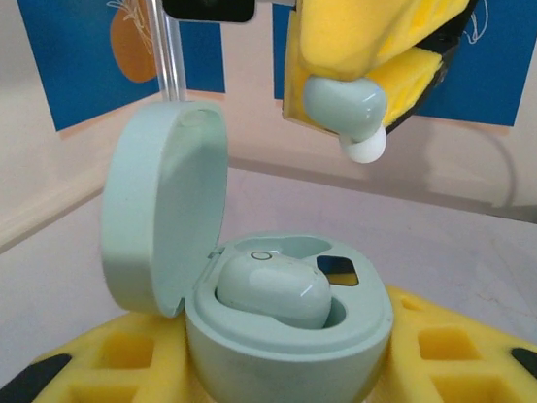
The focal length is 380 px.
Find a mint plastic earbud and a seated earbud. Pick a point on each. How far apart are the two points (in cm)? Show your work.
Mint plastic earbud: pixel (347, 107), depth ≈ 8.8 cm
Seated earbud: pixel (269, 291), depth ≈ 6.5 cm
Difference across the image ≈ 3.9 cm
Depth difference = 8.8 − 6.5 = 2.3 cm
Straight-line distance = √(difference across the image² + depth difference²) = √(3.9² + 2.3²) = 4.5 cm
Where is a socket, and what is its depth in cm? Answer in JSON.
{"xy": [306, 248], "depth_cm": 9.8}
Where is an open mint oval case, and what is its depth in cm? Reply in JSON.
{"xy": [288, 340], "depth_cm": 5.7}
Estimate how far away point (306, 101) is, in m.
0.092
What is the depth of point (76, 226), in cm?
58.9
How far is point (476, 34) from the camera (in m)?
0.570
